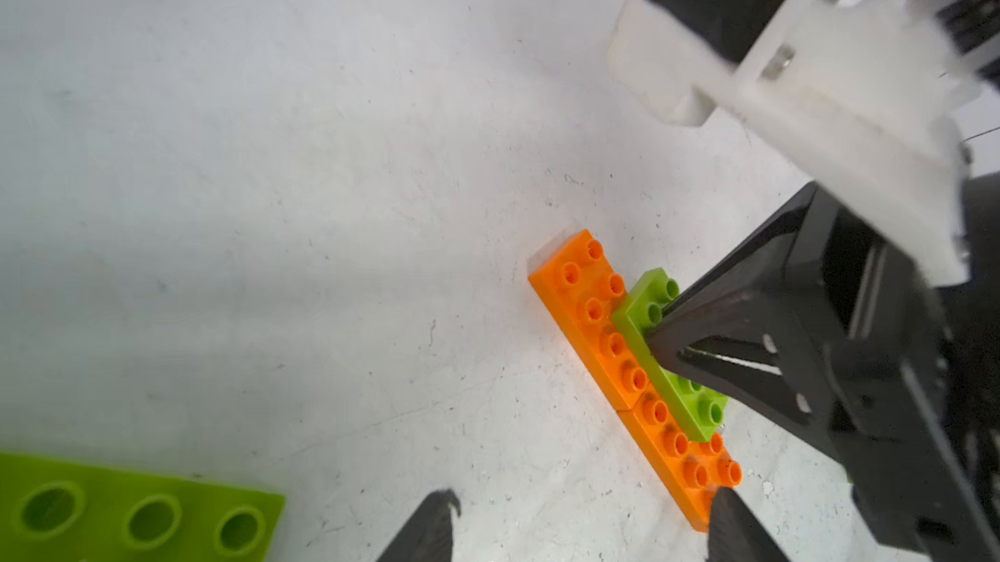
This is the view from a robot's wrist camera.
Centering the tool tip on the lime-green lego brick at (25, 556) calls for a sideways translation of 9.7 cm left.
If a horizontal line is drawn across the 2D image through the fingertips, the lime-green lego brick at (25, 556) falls below it.
